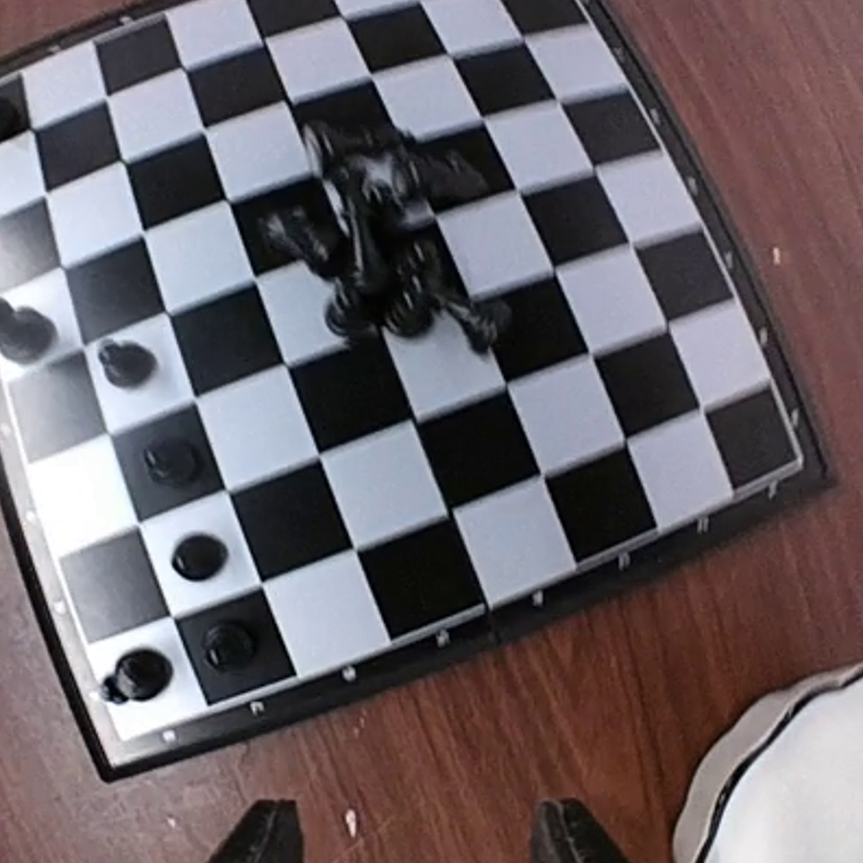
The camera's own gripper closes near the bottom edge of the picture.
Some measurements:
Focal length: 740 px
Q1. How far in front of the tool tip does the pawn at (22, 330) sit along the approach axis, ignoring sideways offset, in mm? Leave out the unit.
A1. 153

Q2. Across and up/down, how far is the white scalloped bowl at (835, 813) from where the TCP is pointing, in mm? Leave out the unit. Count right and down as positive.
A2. [172, 145]

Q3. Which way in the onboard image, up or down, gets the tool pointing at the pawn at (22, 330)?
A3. up

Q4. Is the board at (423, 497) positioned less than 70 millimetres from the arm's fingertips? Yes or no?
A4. no

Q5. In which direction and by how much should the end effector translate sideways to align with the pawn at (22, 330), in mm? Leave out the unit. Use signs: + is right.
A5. -127

